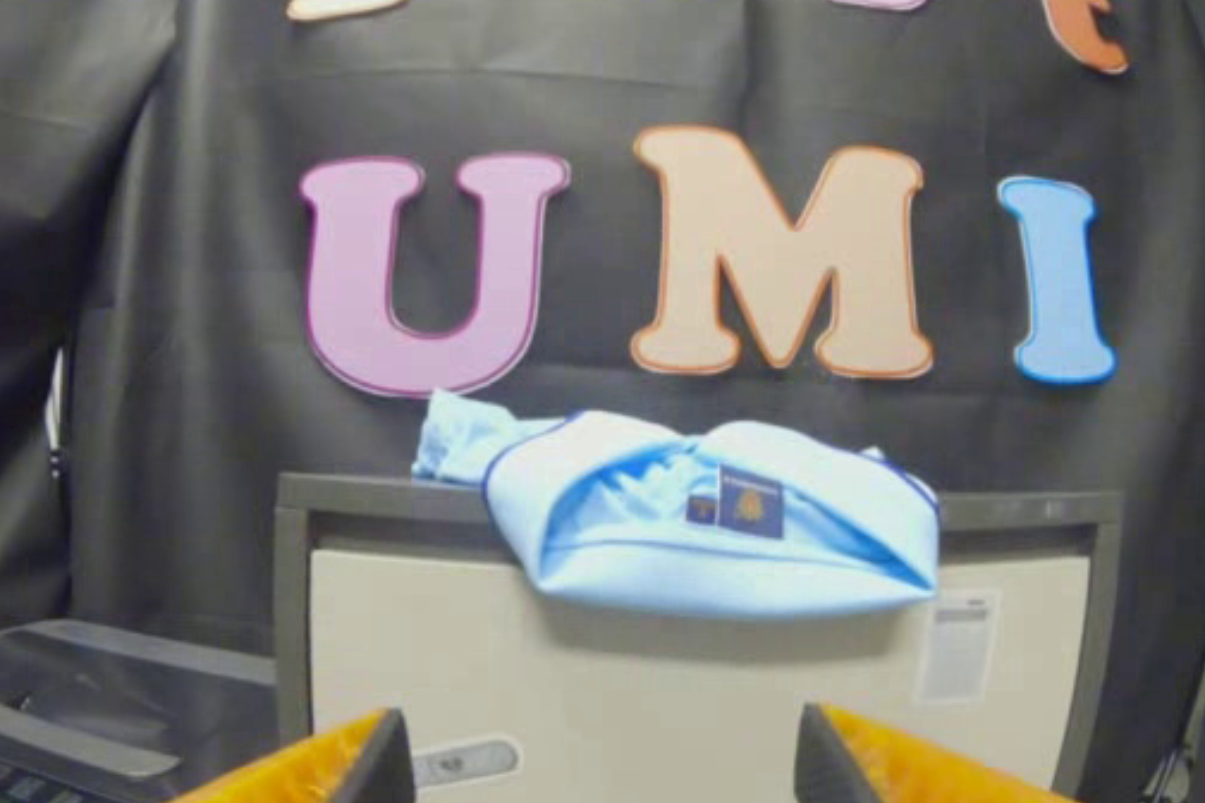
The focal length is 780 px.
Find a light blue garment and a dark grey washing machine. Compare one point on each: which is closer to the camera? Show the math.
Light blue garment: pixel (735, 524), depth: about 27.6 cm
Dark grey washing machine: pixel (44, 727), depth: about 38.9 cm
Compare the depths: 27.6 < 38.9
Closer to the camera: light blue garment
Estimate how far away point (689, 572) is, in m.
0.264
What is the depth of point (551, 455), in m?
0.300
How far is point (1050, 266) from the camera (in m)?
0.827
